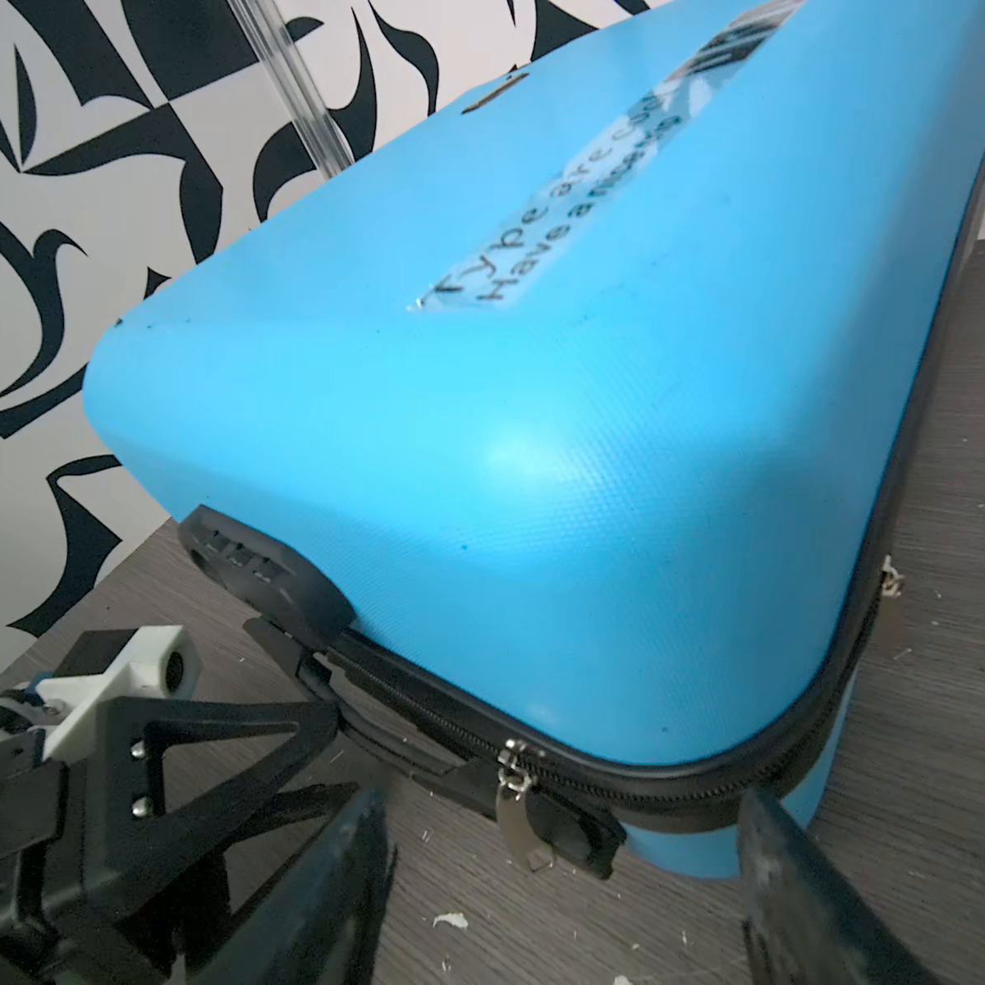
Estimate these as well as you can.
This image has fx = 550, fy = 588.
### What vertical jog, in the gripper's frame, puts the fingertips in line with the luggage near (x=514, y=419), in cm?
5.7 cm up

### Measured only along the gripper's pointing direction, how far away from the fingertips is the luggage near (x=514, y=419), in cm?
about 2.6 cm

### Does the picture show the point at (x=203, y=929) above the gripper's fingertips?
no

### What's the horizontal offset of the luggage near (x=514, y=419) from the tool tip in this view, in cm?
0.7 cm to the left

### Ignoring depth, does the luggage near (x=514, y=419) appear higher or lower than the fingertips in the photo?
higher

